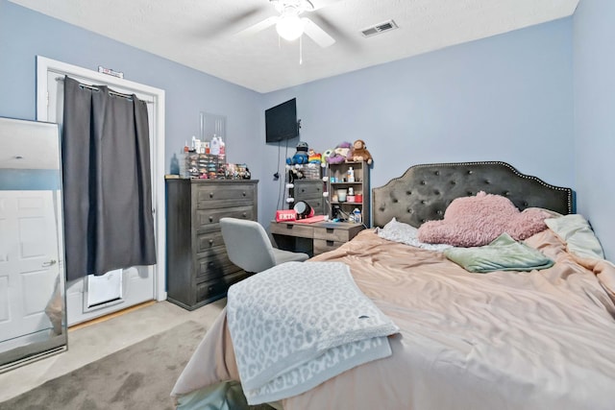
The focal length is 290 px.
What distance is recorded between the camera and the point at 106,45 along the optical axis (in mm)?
2549

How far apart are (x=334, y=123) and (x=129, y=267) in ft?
8.79

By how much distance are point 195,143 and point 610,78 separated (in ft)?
10.5

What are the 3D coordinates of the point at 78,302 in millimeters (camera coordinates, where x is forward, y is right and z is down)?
(2486, -1980, 847)

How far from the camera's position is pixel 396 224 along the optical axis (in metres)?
2.79

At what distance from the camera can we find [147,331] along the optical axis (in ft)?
7.70

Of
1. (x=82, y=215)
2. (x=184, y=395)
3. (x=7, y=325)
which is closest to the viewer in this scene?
(x=184, y=395)

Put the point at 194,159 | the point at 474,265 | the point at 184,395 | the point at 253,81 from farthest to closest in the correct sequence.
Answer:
the point at 253,81 > the point at 194,159 > the point at 474,265 > the point at 184,395

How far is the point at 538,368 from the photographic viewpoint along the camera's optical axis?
2.37 feet

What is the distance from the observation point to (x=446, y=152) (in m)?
2.79

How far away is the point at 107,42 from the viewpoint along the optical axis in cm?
255

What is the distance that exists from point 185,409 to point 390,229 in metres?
2.02

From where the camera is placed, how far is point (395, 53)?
2869 mm

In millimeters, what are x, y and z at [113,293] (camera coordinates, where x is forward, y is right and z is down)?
(2697, -1815, 829)

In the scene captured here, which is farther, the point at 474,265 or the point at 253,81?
the point at 253,81

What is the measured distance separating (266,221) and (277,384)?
3.24 m

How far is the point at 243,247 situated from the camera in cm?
235

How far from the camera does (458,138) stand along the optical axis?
2.72m

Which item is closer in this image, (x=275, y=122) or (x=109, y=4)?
(x=109, y=4)

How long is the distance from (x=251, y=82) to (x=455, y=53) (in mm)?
2308

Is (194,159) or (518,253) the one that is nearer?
(518,253)

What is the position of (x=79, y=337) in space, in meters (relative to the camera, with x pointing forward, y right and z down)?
(2.26, -1.80, 1.04)

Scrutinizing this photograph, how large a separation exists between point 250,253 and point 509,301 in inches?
67.9
